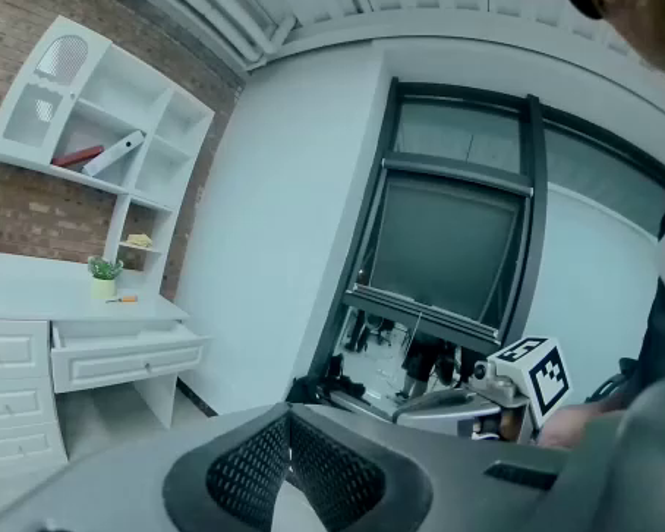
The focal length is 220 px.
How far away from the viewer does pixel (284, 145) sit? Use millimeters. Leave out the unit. 1266
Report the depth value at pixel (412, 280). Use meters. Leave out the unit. 1.264
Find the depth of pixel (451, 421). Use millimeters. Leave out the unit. 170
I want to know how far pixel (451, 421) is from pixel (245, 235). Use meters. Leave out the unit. 1.303
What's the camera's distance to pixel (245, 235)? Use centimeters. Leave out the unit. 125.9
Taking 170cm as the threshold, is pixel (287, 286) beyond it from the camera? Nope
